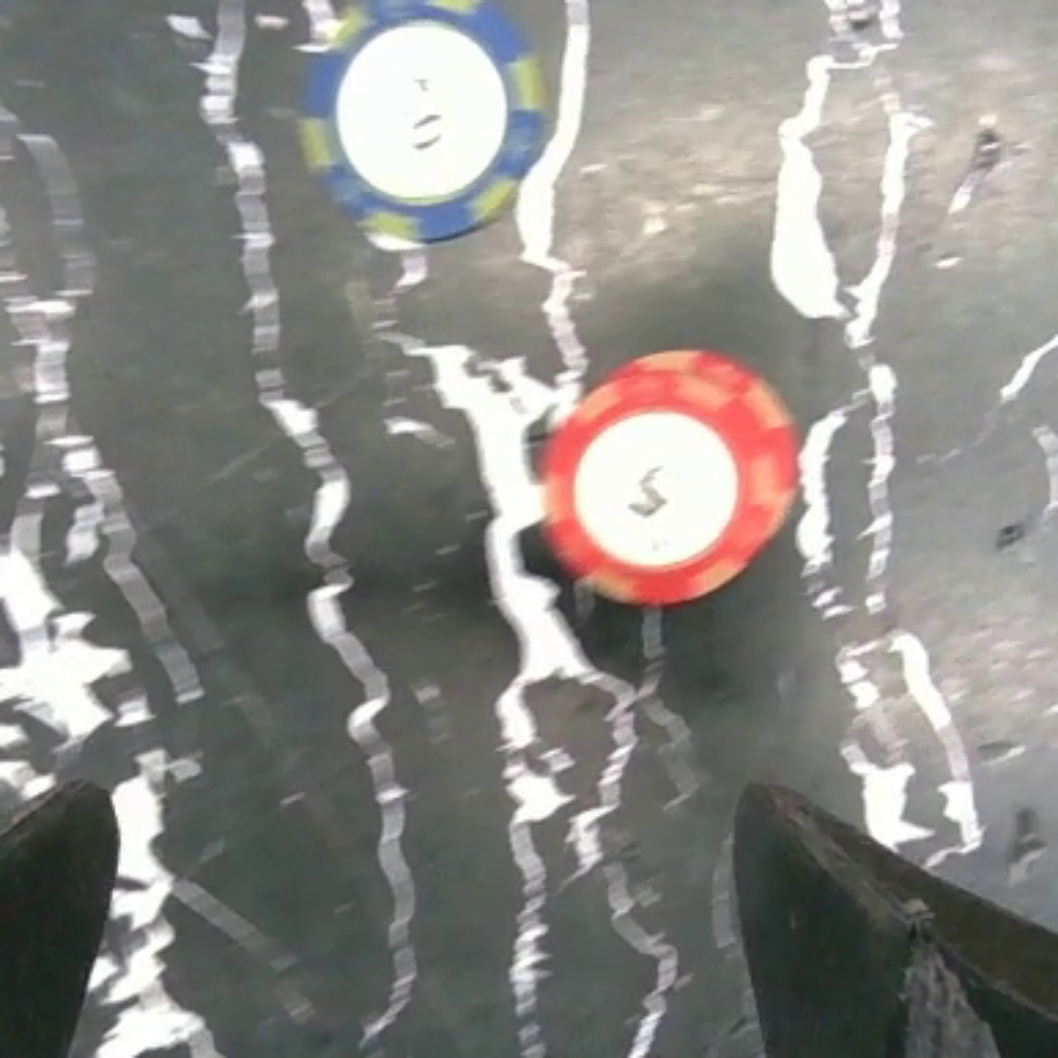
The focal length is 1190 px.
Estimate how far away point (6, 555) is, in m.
0.235
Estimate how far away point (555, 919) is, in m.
0.237
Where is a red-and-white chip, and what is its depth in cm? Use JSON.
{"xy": [675, 450], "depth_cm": 20.2}
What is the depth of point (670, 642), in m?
0.217
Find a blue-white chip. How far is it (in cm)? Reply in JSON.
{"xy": [423, 124], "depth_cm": 19.6}
